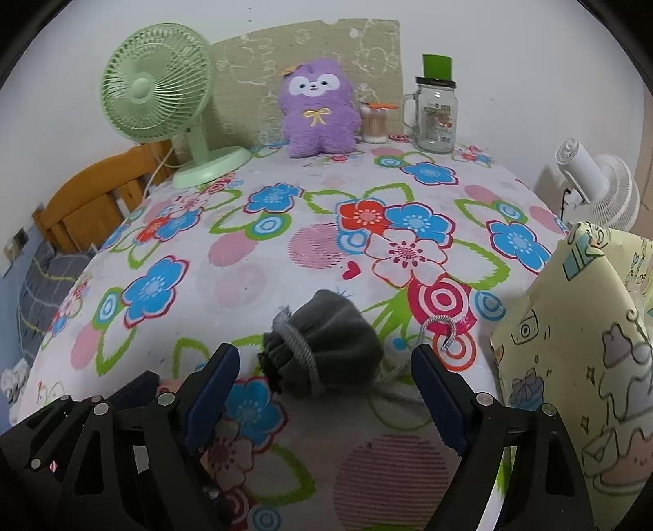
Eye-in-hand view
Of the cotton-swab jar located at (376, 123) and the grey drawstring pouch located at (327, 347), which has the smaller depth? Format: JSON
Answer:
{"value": "grey drawstring pouch"}
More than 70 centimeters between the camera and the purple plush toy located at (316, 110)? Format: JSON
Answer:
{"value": false}
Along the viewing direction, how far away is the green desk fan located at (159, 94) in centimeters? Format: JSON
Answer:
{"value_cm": 23.7}
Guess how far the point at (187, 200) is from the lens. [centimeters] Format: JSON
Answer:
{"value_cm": 35.2}
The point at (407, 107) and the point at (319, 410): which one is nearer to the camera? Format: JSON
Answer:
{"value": "point at (319, 410)"}
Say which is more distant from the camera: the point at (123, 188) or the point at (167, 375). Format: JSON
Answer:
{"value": "point at (123, 188)"}
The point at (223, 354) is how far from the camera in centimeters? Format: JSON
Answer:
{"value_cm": 10.2}
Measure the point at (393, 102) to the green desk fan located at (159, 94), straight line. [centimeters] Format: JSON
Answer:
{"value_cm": 46.0}
